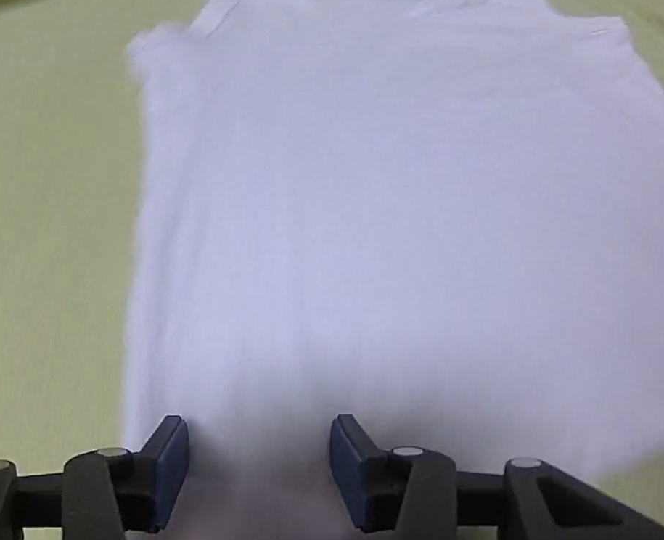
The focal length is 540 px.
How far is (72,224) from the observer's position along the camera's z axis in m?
0.242

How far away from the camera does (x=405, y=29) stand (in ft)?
1.077

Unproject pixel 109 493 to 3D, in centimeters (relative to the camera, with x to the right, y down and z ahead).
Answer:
(-3.6, 3.7, 7.9)

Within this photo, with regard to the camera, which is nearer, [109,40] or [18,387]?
[18,387]

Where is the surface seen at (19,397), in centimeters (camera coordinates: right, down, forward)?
(-12.5, 5.1, 18.6)

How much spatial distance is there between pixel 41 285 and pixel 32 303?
0.010 metres

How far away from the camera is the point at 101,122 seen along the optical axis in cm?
29.0

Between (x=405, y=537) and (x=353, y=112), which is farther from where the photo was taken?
(x=353, y=112)

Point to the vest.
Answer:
(423, 212)

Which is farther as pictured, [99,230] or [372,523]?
[99,230]

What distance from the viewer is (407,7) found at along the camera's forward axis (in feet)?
1.135

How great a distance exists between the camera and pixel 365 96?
28.4 cm

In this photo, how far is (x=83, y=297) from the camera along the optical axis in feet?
0.707

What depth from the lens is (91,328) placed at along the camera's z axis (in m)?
0.206

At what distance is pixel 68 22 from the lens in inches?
14.79

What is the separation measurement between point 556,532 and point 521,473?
0.085ft

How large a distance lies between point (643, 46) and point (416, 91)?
0.294 metres
